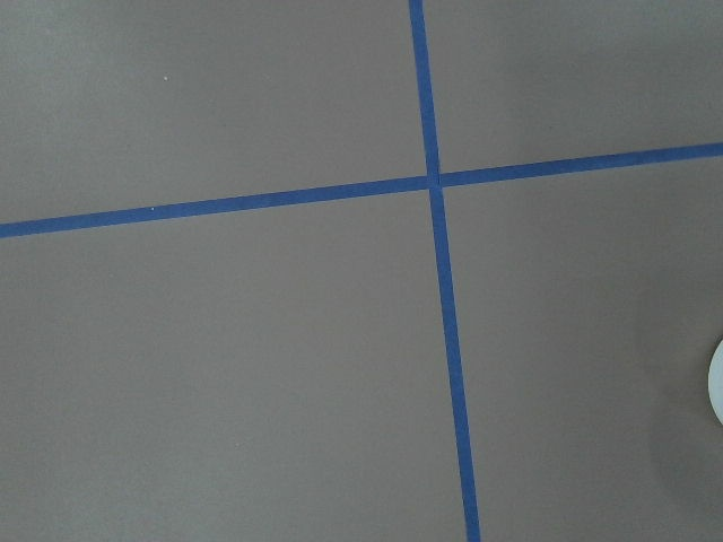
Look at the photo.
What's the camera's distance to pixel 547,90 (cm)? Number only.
38.0

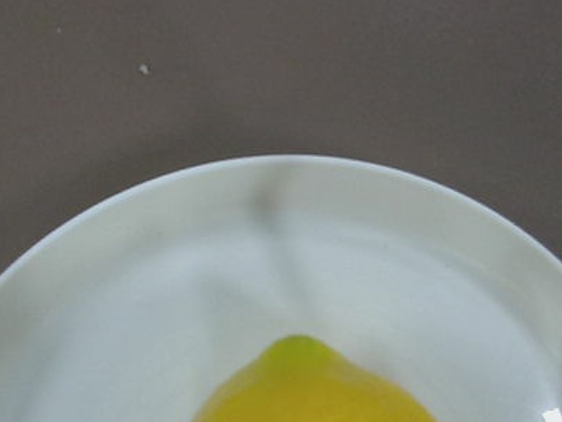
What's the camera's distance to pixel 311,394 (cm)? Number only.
13.5

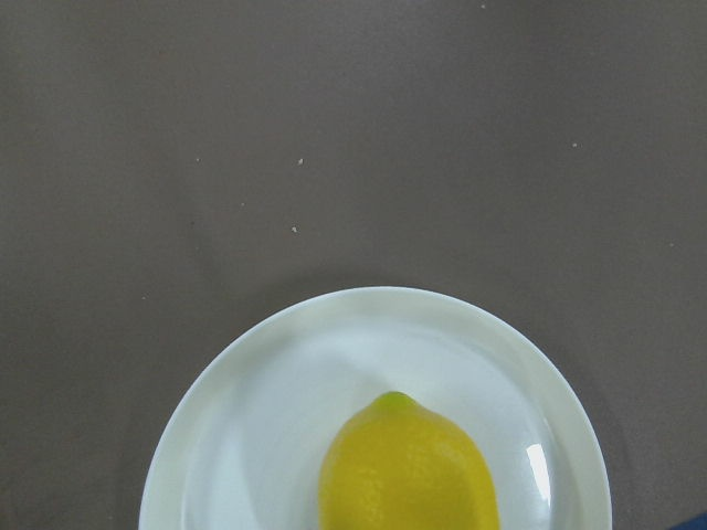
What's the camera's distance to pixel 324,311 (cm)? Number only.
19.9

